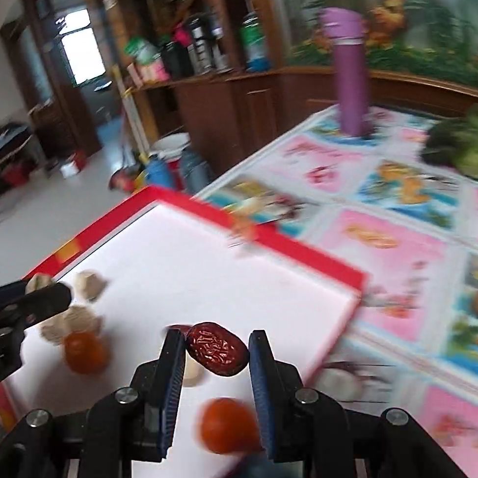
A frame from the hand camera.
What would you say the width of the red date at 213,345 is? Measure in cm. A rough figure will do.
2 centimeters
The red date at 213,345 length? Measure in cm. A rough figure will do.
3 centimeters
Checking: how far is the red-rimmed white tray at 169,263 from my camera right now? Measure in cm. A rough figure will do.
28 centimeters
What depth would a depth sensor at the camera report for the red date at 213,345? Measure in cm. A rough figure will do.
12 centimeters
